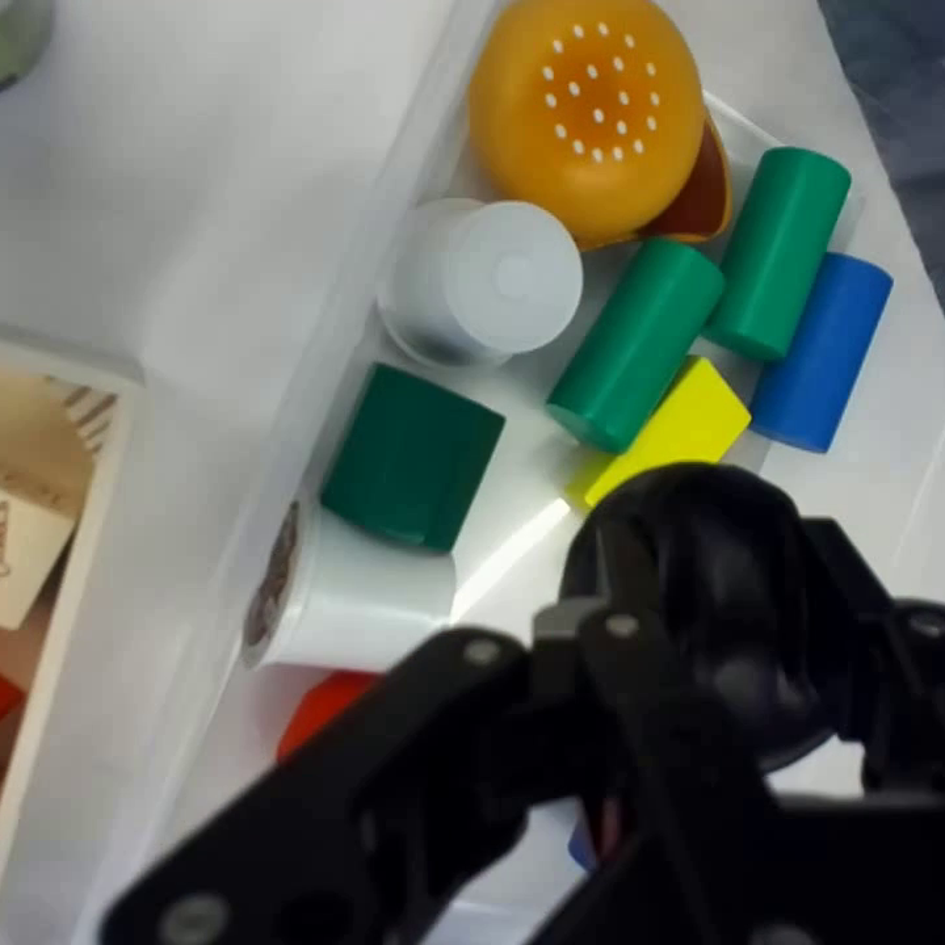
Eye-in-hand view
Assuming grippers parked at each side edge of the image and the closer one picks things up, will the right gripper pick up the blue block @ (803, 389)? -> yes
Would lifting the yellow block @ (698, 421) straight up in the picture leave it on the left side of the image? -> no
